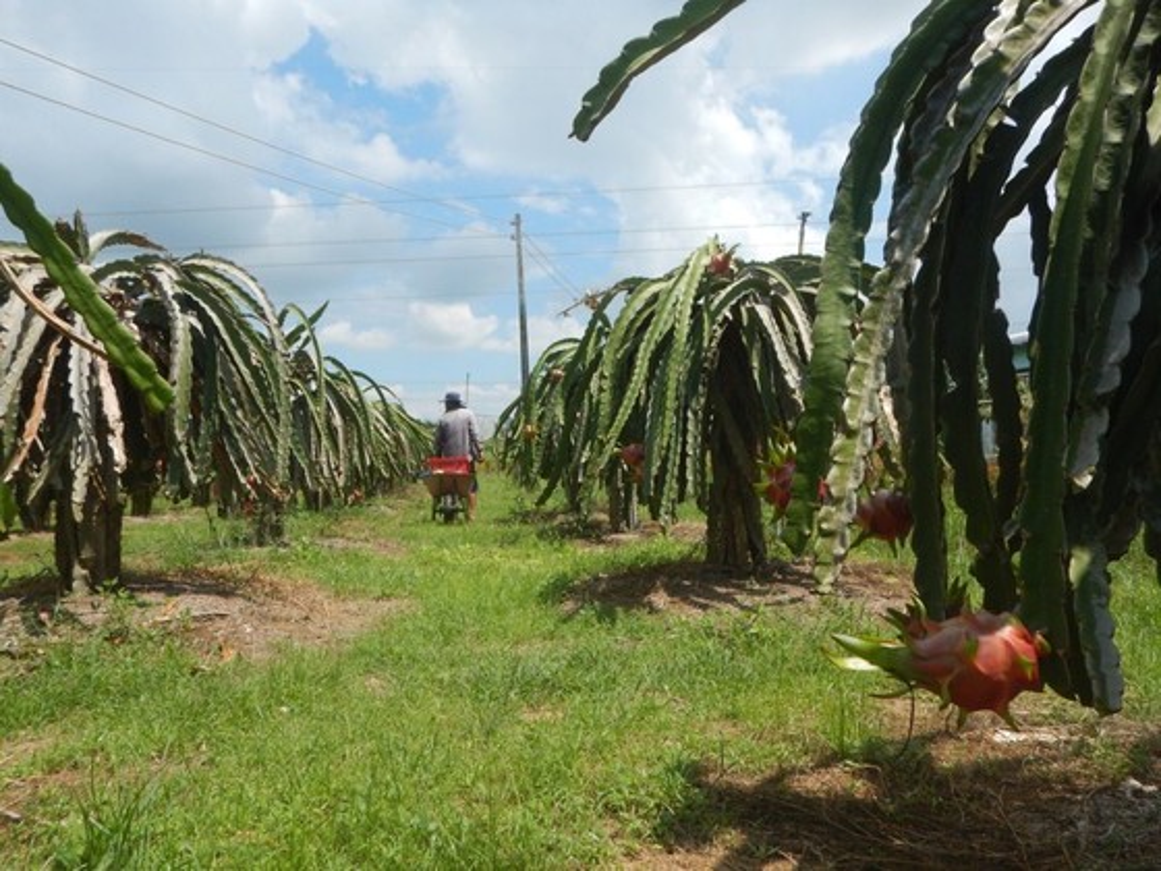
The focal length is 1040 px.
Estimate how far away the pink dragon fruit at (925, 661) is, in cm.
143.8
